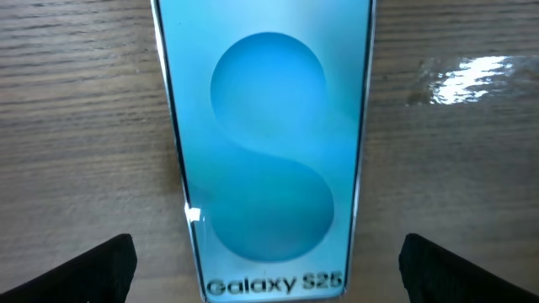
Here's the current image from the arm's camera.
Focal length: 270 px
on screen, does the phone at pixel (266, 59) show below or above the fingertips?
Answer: above
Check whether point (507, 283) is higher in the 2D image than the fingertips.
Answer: no
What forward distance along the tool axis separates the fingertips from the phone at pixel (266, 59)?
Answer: 26 millimetres
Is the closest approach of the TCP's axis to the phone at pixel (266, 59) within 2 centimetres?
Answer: no
